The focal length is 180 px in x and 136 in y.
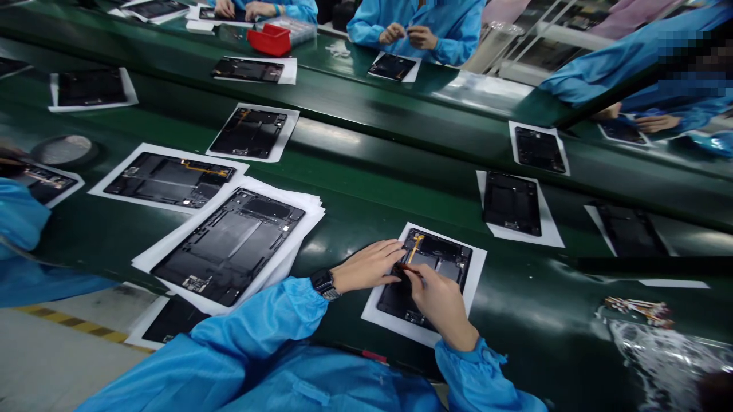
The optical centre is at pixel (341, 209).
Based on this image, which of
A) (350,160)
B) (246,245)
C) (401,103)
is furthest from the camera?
(401,103)

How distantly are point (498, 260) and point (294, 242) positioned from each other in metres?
0.467

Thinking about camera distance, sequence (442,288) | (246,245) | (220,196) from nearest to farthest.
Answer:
(442,288), (246,245), (220,196)

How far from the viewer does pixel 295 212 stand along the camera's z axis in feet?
1.171

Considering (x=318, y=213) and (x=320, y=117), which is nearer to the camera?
(x=318, y=213)

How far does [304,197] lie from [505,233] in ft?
1.683

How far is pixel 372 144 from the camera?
53.7cm

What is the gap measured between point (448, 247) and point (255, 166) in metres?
0.552

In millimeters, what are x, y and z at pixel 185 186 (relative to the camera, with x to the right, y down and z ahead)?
(-364, -70, 415)

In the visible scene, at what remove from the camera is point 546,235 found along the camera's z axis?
465mm

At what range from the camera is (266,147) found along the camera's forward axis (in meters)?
0.496

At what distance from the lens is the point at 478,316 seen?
0.363 meters

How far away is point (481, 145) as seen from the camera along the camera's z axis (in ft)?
1.927

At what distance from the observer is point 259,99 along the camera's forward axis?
0.571m

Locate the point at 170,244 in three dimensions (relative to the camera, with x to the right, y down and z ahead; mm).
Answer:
(-295, 80, 308)

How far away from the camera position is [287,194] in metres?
0.377

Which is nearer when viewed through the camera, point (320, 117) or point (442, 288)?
point (442, 288)

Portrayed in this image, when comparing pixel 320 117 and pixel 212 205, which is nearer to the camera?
pixel 212 205

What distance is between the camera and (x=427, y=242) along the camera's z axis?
0.413 meters

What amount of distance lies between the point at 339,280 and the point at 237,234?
21.9 cm

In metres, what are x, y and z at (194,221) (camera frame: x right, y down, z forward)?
(-0.269, 0.030, 0.326)

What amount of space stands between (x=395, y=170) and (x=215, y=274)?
510 mm

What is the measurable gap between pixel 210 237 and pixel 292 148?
0.366 metres
